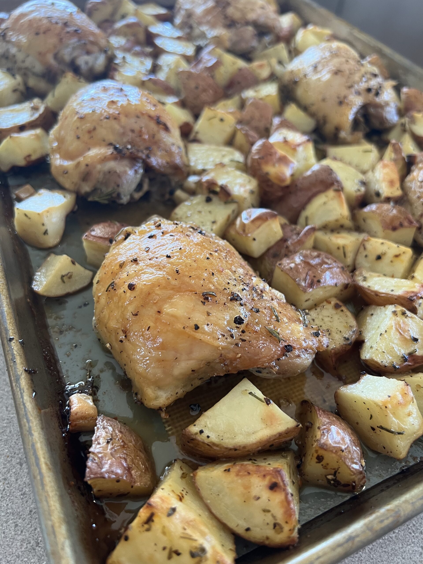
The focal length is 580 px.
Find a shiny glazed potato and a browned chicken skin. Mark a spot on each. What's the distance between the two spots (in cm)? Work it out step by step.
Shiny glazed potato: pixel (239, 426), depth: about 25.1 cm
Browned chicken skin: pixel (192, 313), depth: about 26.5 cm
Gap in the image plane: about 5.3 cm
Depth gap = 26.5 - 25.1 = 1.4 cm
Distance = sqrt(gap in the image plane^2 + depth gap^2) = sqrt(5.3^2 + 1.4^2) = 5.5 cm
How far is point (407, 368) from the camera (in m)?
0.285
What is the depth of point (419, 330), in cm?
29.1
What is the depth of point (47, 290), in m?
0.313
